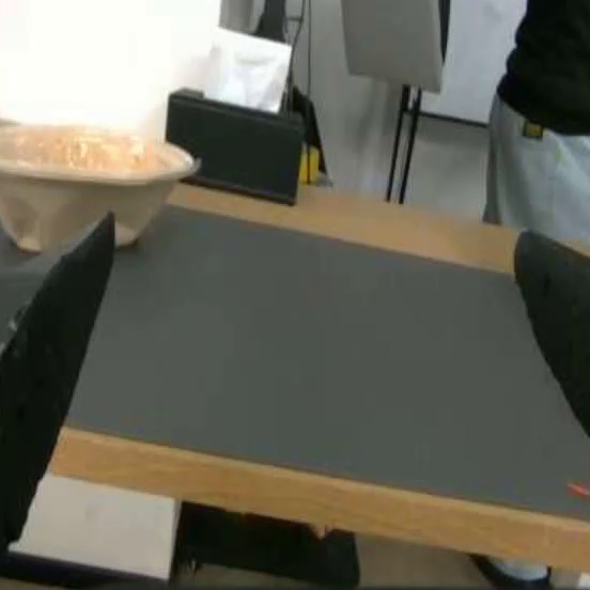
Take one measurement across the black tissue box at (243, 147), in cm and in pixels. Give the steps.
Real span ≈ 19.1 cm
Opposite edges: (167, 131), (300, 159)
Span in the image = √((300 - 167)² + (159 - 131)²) = 136 px
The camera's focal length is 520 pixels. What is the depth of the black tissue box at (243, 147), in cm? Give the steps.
Depth = focal length · real span / span in the image = 520 · 19.1 / 136 = 73.0 cm
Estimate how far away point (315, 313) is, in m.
0.452
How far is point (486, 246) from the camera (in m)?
0.759
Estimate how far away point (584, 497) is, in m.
0.303
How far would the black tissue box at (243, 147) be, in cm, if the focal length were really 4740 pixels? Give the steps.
Depth = focal length · real span / span in the image = 4740 · 19.1 / 136 = 665.7 cm
